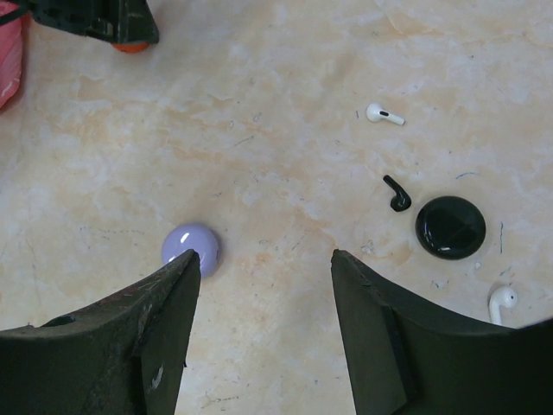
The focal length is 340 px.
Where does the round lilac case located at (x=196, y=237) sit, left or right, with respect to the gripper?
left

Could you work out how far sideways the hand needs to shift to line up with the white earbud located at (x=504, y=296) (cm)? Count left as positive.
-17.0

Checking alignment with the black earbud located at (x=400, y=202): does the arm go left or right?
right

